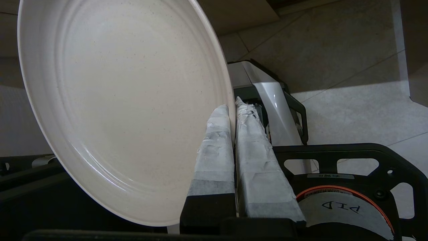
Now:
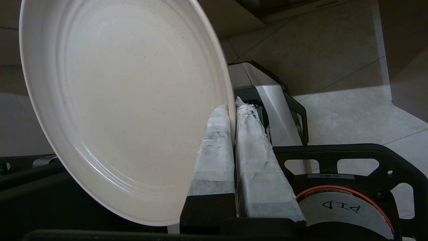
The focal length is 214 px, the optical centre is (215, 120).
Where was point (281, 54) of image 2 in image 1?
[293, 48]
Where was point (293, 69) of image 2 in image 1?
[306, 64]
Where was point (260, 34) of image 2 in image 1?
[272, 28]
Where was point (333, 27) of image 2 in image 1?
[349, 21]
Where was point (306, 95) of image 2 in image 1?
[318, 91]
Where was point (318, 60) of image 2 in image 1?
[332, 54]
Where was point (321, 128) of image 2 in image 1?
[334, 125]
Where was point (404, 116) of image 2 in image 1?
[422, 112]
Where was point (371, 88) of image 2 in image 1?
[387, 84]
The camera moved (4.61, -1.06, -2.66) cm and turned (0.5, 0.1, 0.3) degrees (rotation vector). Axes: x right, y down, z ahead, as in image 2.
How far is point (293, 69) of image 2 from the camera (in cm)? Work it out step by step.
Same point in image 1: (306, 64)
Lens distortion: small
With the camera's turn undone = (306, 64) rotated by (-0.5, -0.1, -0.3) degrees = (305, 66)
Shift in x = 305 − 293 = 12 px
Pixels from centre = 305 − 215 = 90 px
Depth = (focal length × move right − pixels from centre × move ahead) ÷ shift = (214 × 4.61 − 90 × (-2.66)) ÷ 12 = (986.54 − (-239.4)) ÷ 12 = 1225.94 ÷ 12 = 102.2 cm
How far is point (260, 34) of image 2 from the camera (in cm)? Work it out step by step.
Same point in image 1: (272, 28)
Lens distortion: small
With the camera's turn undone = (272, 28) rotated by (-0.5, -0.1, -0.3) degrees = (271, 30)
Shift in x = 271 − 260 = 11 px
Pixels from centre = 271 − 215 = 56 px
Depth = (focal length × move right − pixels from centre × move ahead) ÷ shift = (214 × 4.61 − 56 × (-2.66)) ÷ 11 = (986.54 − (-148.96)) ÷ 11 = 1135.5 ÷ 11 = 103.2 cm
